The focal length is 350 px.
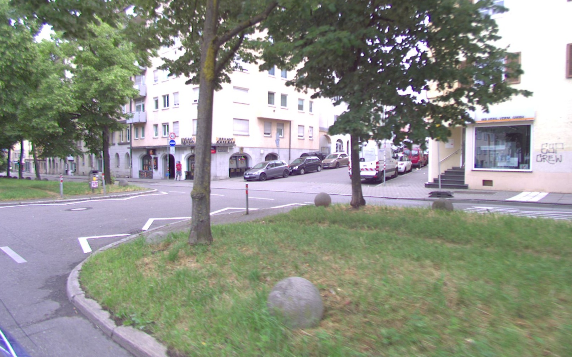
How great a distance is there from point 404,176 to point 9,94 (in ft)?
71.7

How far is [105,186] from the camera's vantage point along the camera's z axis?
49.7ft

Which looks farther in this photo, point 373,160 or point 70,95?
point 373,160

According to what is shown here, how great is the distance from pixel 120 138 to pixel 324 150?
2527 cm

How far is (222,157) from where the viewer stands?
30.0 meters

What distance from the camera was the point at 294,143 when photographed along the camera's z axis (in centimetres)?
3655

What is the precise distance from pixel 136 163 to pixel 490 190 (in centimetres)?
3593

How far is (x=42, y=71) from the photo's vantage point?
1749 centimetres

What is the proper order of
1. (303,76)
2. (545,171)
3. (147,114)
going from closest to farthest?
(303,76)
(545,171)
(147,114)

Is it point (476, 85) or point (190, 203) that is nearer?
point (476, 85)

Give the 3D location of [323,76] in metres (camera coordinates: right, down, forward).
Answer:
(0.65, -1.73, 6.10)

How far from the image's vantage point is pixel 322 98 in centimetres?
4433

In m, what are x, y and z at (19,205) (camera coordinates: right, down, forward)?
(-7.19, 0.70, 9.62)

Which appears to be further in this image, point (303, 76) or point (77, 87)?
point (77, 87)

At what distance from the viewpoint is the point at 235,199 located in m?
11.7

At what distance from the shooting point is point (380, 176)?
2140cm

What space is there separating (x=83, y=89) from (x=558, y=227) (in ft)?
63.6

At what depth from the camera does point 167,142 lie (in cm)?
3065

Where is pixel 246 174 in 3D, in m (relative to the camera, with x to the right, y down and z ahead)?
(-3.04, -0.30, 27.24)

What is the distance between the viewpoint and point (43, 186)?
15467 millimetres

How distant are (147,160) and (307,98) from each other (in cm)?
1975

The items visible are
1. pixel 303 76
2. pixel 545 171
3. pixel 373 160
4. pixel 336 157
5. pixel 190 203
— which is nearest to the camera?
pixel 303 76

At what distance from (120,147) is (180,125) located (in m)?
14.4
